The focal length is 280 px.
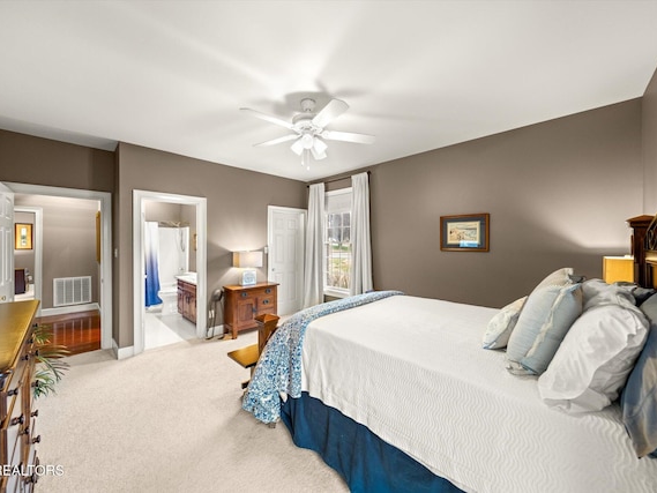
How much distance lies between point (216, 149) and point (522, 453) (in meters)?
4.05

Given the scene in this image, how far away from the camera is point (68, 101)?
97.0 inches

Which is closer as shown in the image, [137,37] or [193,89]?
[137,37]

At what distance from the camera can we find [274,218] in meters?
5.08

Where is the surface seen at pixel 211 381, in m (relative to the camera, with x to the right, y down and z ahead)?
(-1.20, 1.39, 2.86)

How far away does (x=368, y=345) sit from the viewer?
167cm

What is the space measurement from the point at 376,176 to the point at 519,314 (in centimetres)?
325

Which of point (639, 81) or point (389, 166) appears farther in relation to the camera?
point (389, 166)

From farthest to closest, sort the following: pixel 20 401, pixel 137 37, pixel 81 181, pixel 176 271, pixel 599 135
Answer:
1. pixel 176 271
2. pixel 81 181
3. pixel 599 135
4. pixel 137 37
5. pixel 20 401

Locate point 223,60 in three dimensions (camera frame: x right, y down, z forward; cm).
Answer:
(-73, -130, 194)

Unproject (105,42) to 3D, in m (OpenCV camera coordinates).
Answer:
(-1.42, -1.30, 1.77)

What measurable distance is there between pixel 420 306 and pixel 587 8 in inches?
88.7

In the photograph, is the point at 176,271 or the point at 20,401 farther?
the point at 176,271

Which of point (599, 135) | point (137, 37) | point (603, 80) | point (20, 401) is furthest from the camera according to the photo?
point (599, 135)

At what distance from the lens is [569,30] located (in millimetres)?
1690

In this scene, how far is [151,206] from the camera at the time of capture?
602cm

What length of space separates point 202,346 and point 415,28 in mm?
4111

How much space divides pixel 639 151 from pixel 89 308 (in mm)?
8811

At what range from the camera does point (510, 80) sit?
2.18m

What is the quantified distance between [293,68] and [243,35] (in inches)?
16.0

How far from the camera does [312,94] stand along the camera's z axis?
2.34 m

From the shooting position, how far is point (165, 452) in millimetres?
1910

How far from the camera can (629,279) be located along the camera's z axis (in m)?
1.91
